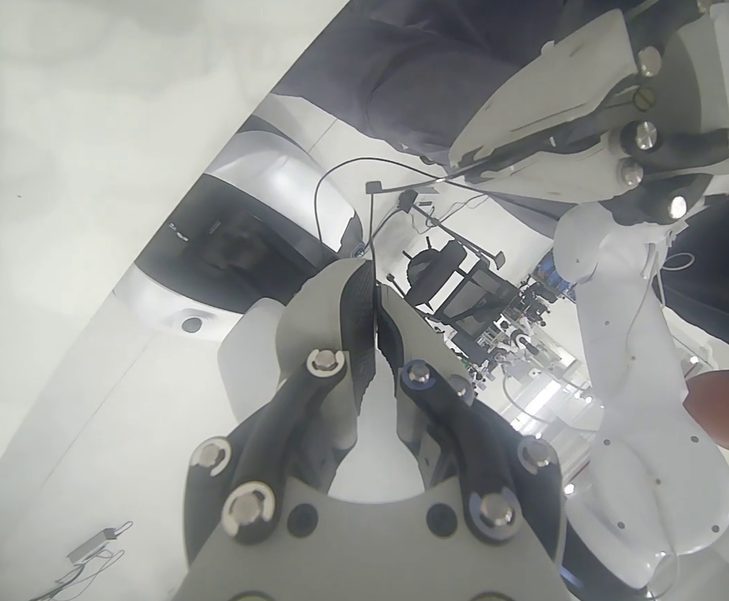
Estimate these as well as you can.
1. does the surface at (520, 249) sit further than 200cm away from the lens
Yes.
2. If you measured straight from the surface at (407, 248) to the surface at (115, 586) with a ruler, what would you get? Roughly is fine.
350cm.
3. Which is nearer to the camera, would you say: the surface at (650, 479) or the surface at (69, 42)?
The surface at (69, 42).
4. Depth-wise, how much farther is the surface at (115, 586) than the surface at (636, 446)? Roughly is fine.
221cm.
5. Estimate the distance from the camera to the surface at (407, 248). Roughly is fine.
232cm.
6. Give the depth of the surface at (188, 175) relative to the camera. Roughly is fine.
28cm.
